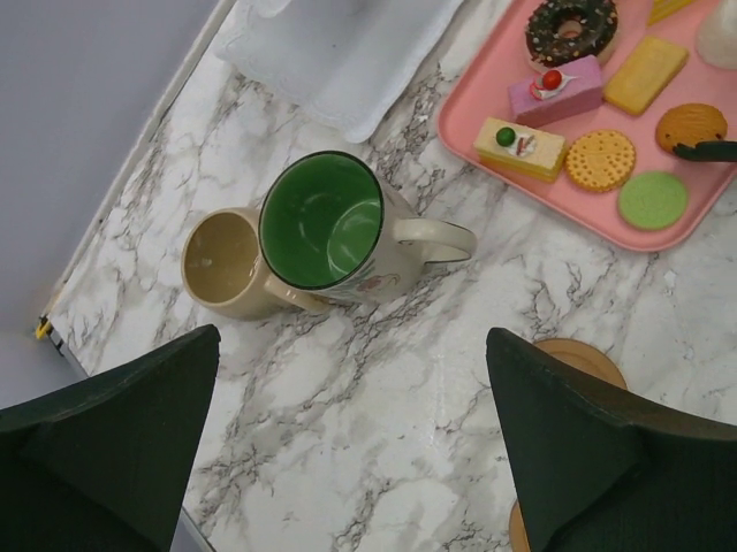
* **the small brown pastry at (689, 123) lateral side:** right
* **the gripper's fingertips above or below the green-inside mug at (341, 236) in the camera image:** below
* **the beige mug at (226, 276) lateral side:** left
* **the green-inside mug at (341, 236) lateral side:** left
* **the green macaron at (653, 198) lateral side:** right
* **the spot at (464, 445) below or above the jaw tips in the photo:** below
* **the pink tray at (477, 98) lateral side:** right
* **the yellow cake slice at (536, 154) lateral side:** right
